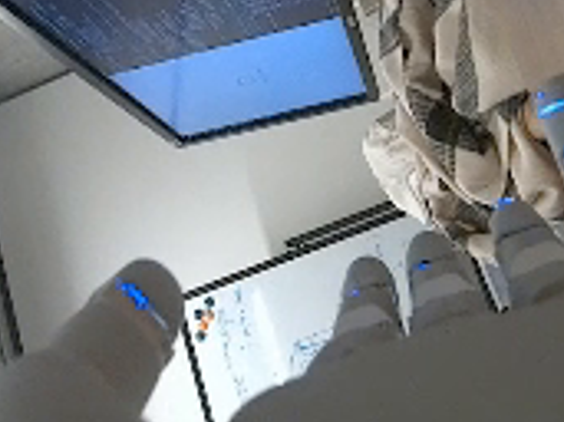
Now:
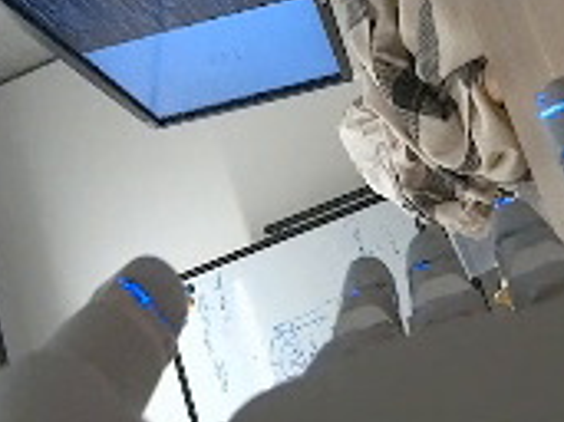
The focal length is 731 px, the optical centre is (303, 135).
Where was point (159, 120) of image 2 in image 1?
[182, 138]
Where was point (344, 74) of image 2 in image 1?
[370, 94]
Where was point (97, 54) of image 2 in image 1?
[121, 76]
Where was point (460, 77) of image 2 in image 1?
[499, 112]
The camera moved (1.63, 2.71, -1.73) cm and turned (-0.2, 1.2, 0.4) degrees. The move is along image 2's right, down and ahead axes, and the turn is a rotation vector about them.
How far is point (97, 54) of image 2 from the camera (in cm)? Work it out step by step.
Same point in image 1: (121, 76)
Lens distortion: small, but non-square pixels can throw off triangulation
Estimated depth ≈ 98.2 cm
